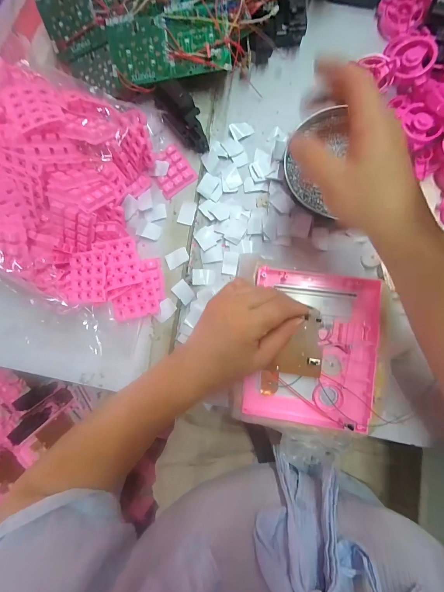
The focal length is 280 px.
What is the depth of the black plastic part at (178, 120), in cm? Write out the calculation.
Edge pixels: (162, 81), (204, 154)
True size ≈ 10.4 cm
Size in the image = √((204 - 162)² + (154 - 81)²) = 84 px
Depth = focal length × true size / size in the image = 280 × 10.4 / 84 = 34.7 cm
